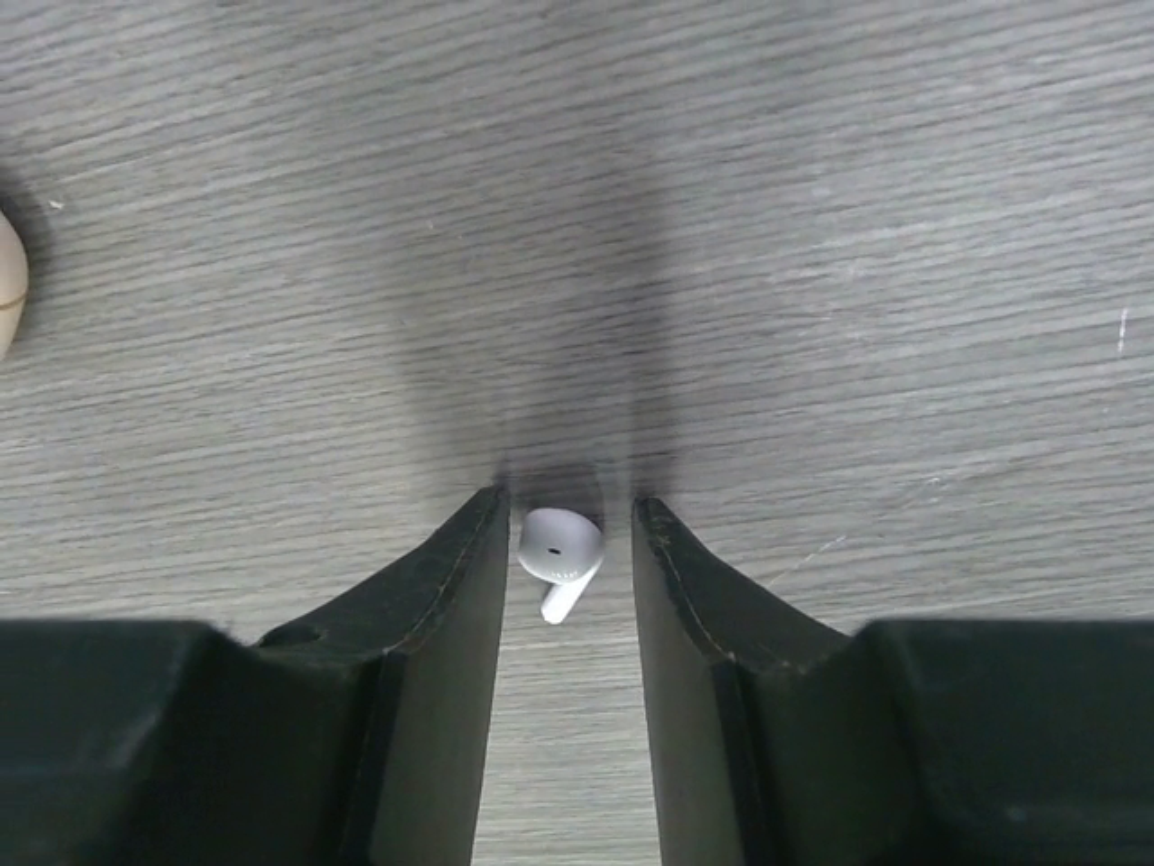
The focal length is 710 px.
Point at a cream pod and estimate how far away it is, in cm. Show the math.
Position in the image: (563, 545)
Edges: (525, 566), (599, 566)
Size in the image = 599 - 525 = 74 px
Real size ≈ 1.6 cm
Depth = focal length · real size / size in the image = 710 · 1.6 / 74 = 15.4 cm
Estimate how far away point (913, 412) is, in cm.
13.5
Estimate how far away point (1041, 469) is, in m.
0.139
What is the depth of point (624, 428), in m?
0.142
